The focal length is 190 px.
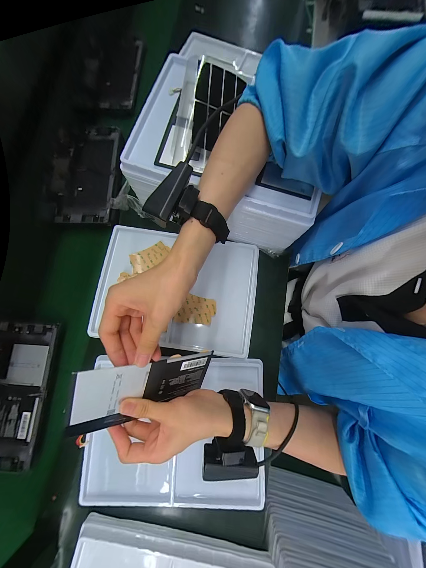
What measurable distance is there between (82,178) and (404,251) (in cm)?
61.1

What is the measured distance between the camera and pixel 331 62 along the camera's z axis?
0.670ft

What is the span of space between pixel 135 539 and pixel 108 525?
53 mm

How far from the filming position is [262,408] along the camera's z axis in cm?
26.3

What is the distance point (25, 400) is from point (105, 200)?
0.434 metres

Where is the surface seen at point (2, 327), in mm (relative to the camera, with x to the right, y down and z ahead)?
(-428, 90, 379)

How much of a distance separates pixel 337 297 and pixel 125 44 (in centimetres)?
105.0

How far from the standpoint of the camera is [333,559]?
0.345 m

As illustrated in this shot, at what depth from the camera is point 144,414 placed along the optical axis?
22.5 cm

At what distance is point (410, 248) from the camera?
168 millimetres

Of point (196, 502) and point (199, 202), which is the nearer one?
point (199, 202)

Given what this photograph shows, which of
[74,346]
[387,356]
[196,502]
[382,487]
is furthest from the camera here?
[74,346]

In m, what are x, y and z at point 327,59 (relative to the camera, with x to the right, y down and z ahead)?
(0.124, -0.245, 0.203)

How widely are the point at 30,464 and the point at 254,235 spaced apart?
1.932 ft

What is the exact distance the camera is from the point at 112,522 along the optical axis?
32.3 centimetres

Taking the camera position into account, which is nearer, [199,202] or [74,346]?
[199,202]

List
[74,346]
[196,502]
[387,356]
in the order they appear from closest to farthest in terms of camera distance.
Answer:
1. [387,356]
2. [196,502]
3. [74,346]

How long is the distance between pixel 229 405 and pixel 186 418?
6.1 centimetres

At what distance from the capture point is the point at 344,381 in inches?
8.80

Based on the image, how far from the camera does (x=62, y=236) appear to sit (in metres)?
0.429

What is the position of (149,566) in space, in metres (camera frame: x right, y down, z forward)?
(-0.103, 0.457, 0.302)

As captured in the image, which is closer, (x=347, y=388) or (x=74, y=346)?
(x=347, y=388)

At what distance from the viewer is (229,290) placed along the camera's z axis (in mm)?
421
